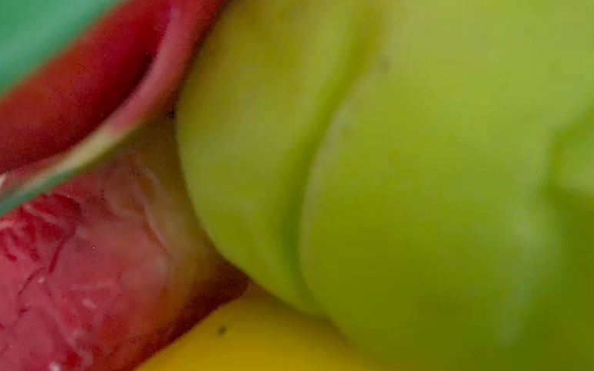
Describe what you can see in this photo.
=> This is a blurry close-up of colourful items packed together, with a big, smooth, yellowish-green rounded thing that has a deep crease filling most of the right side. On the left are a wrinkled red item and, above it, something red with a curled edge, with a patch of green in the corner. A bright yellow surface shows at the bottom.
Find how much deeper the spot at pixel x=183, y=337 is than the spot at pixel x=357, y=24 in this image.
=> 2.5 cm
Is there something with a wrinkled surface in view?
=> Yes, there is a wrinkled item at the lower left.
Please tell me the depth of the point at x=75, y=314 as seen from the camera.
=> 7.8 cm
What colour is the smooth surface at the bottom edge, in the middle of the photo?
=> It is bright yellow.
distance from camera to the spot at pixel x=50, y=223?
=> 7.8 cm
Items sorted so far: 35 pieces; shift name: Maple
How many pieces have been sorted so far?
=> 35 pieces have been sorted so far.
